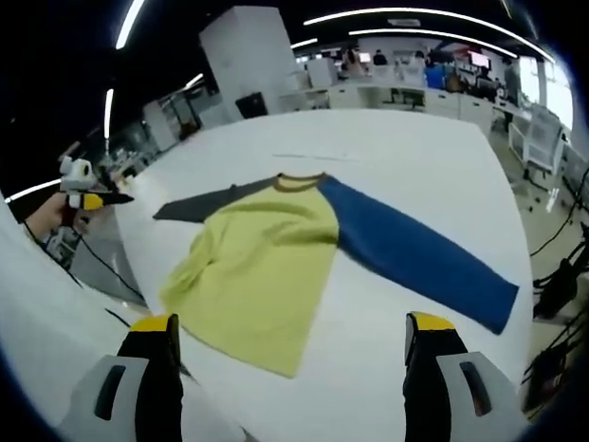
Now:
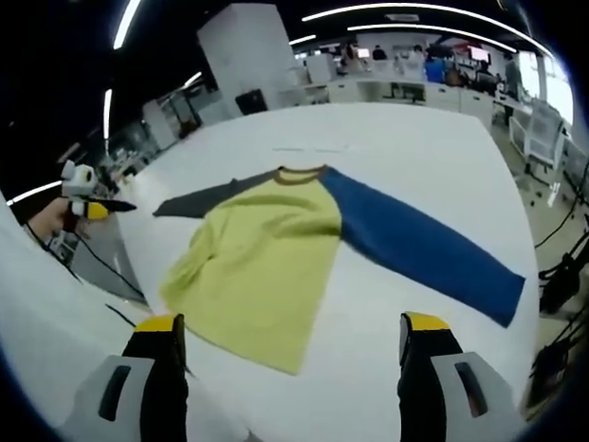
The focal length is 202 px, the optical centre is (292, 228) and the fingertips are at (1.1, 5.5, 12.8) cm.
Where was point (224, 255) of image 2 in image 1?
[223, 261]
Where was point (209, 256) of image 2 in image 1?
[208, 261]
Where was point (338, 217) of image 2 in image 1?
[335, 226]
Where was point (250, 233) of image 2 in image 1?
[250, 240]
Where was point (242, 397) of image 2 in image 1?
[240, 400]
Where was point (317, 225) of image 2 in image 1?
[315, 233]
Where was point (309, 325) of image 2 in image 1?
[306, 330]
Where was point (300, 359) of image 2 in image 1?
[297, 362]
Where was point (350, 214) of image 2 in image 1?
[347, 223]
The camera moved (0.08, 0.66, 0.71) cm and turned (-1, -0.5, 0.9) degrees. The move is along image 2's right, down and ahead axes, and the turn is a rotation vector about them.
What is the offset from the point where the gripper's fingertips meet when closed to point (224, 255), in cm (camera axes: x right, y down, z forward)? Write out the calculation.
Same point in image 1: (223, 261)
Lens distortion: small
Corrected for the turn = (223, 261) rotated by (1, 0.5, -0.9) degrees = (226, 258)
Parallax in y = 258 − 255 = 3 px, too small to triangulate
Depth by eye ≈ 32.7 cm
Right of the camera ≈ -11.5 cm
Down from the camera ≈ 4.6 cm
Offset = (right, down, depth) − fingertips = (-11.5, 4.6, 32.7) − (1.1, 5.5, 12.8) = (-12.6, -0.9, 19.9) cm
If I closed now, would that point be between the fingertips? no
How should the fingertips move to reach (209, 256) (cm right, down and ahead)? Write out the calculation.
Same point in image 1: (208, 261)
Lens distortion: small
Corrected for the turn = (208, 261) rotated by (1, 0.5, -0.9) degrees = (211, 259)
Parallax in y = 259 − 256 = 3 px, too small to triangulate
Depth by eye ≈ 33.5 cm
Right of the camera ≈ -14.8 cm
Down from the camera ≈ 5.0 cm
Offset = (right, down, depth) − fingertips = (-14.8, 5.0, 33.5) − (1.1, 5.5, 12.8) = (-15.9, -0.5, 20.7) cm
If I closed now, would that point be between the fingertips? no
